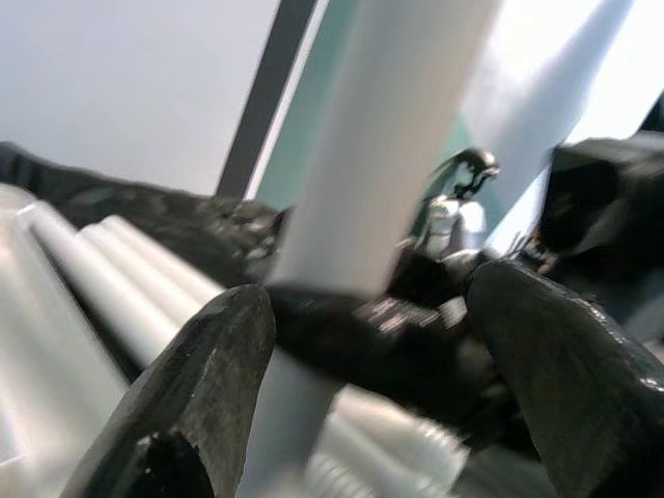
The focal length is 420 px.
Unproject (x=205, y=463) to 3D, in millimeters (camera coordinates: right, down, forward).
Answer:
(-18, 31, 60)

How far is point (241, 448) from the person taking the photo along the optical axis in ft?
0.247

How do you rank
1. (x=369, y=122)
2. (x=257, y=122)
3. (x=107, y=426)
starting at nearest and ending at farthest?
(x=107, y=426) → (x=369, y=122) → (x=257, y=122)

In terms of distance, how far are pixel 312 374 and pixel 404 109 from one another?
71mm

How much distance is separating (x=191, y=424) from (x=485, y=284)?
0.225 ft

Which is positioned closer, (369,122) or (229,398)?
(229,398)

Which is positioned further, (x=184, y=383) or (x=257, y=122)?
(x=257, y=122)

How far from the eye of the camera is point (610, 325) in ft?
0.222

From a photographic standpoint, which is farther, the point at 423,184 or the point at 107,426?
the point at 423,184

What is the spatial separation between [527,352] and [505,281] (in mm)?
17

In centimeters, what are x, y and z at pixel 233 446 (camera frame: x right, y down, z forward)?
(-1.7, 3.3, 7.1)

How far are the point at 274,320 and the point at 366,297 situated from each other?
0.029 m

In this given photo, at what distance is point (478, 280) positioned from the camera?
0.328 ft

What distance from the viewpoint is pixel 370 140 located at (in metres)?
0.106

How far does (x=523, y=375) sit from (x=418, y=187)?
53 millimetres

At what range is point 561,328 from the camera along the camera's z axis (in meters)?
0.071

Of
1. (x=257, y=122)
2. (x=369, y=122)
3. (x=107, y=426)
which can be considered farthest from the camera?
(x=257, y=122)

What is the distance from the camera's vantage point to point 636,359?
0.061 meters

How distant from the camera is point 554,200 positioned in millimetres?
135

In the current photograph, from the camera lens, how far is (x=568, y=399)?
0.227 ft

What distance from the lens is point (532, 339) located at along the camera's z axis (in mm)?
78

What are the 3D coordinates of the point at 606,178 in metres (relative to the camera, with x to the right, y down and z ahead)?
(0.082, -0.021, 0.127)
